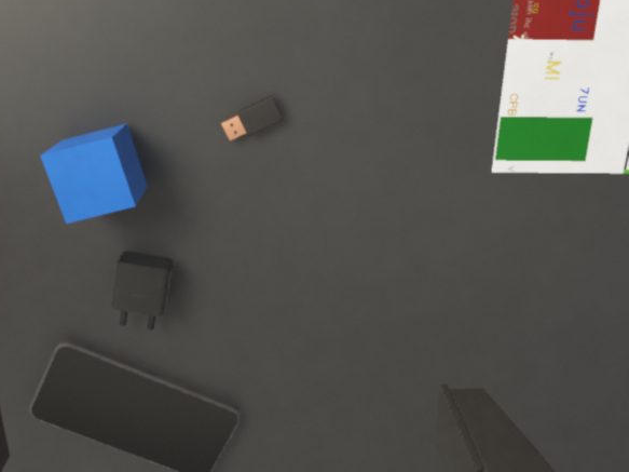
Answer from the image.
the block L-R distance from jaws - 9.2 centimeters to the left.
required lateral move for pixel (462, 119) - Right.
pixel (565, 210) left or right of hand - Right.
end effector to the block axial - 25.9 centimeters.
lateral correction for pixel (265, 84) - 0.7 centimeters to the right.
